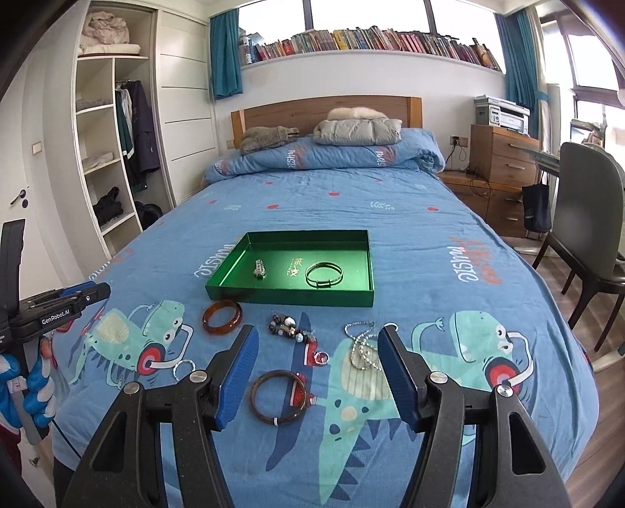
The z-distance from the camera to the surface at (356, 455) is 198 mm.
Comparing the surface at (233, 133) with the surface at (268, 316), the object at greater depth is the surface at (233, 133).
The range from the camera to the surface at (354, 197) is 881 mm.
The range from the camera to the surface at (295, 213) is 772 mm.
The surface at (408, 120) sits 1517 mm from the camera.
